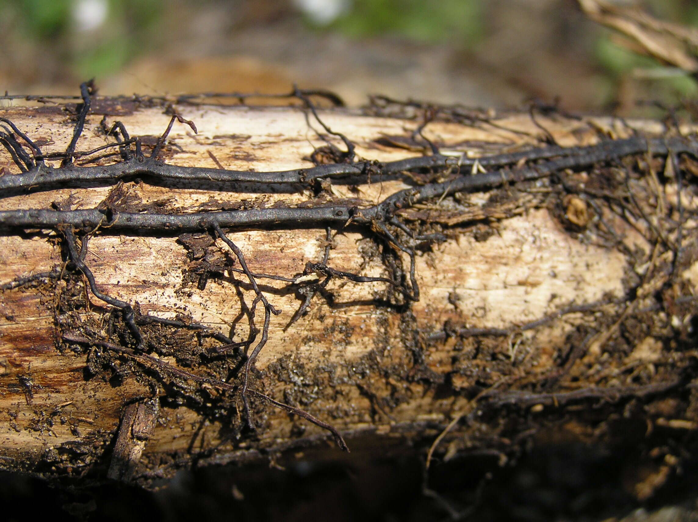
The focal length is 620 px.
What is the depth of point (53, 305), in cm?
9.3
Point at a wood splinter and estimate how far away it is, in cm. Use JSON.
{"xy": [132, 438], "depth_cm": 10.1}
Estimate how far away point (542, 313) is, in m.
0.112
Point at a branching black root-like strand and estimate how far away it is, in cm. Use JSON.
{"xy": [308, 174], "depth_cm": 10.4}
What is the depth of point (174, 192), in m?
0.101
